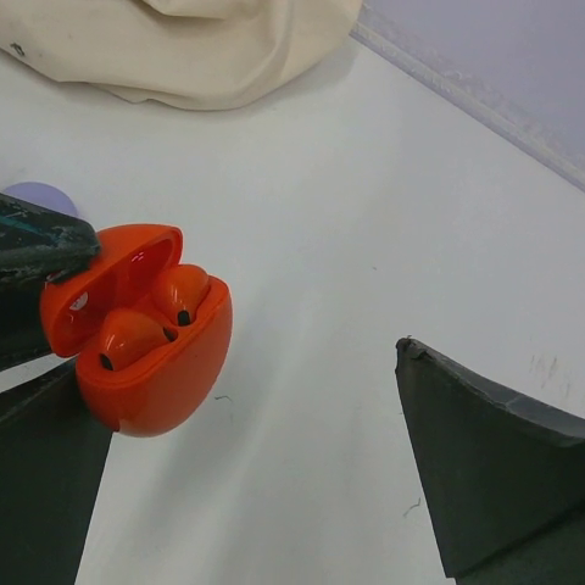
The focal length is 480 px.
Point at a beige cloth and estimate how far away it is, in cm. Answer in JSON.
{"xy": [183, 54], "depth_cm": 34.7}
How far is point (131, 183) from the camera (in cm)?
31.9
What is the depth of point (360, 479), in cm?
28.6
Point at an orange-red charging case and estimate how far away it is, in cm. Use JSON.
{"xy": [145, 399], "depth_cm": 10.5}
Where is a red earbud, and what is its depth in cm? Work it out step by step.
Location: (180, 289)
Edges: (166, 315), (193, 265)
Size in pixels = sqrt((193 - 166)^2 + (315 - 265)^2) = 57 px
True size ≈ 1.5 cm
Distance from the camera = focal length * true size / size in pixels = 480 * 1.5 / 57 = 12.6 cm
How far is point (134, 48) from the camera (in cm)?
32.9
